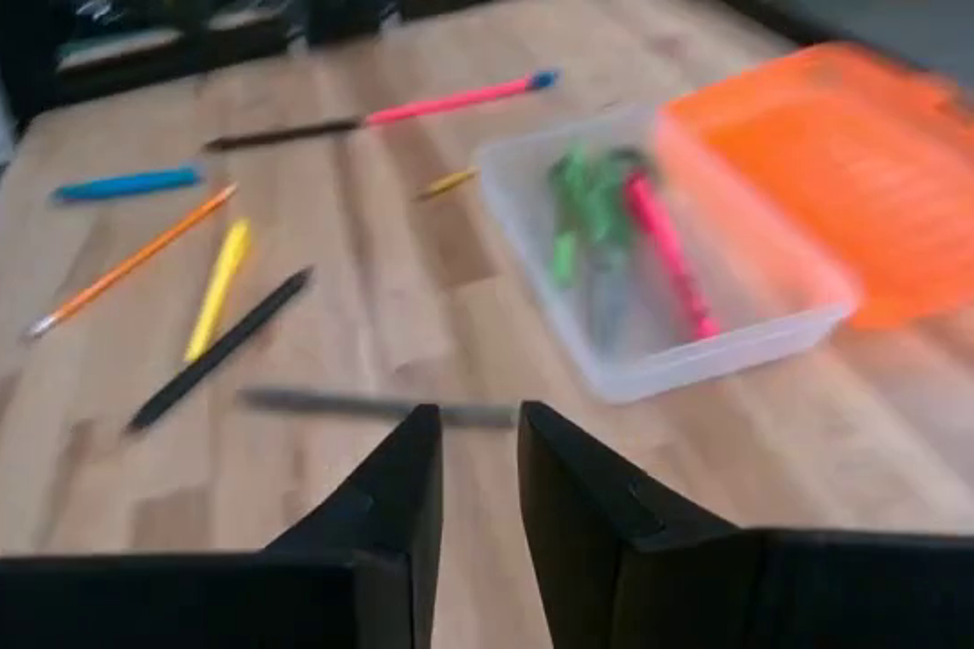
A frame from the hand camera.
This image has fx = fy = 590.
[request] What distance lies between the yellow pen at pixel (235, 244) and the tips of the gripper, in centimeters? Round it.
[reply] 34
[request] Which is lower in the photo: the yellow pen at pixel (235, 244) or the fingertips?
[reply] the fingertips
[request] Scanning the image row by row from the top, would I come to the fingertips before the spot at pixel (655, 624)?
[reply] yes
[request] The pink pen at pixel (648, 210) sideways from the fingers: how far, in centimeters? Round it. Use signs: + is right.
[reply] 13
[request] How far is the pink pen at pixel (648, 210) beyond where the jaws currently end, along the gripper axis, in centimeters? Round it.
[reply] 26
